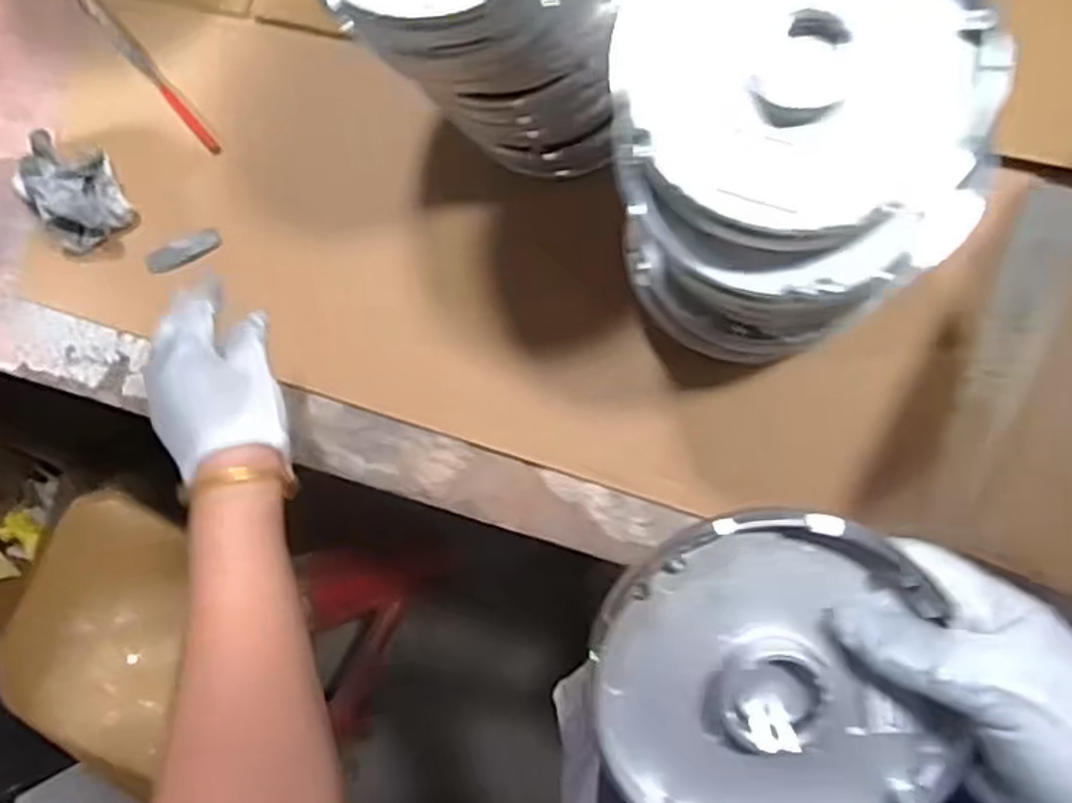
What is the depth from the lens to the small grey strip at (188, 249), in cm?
58.8
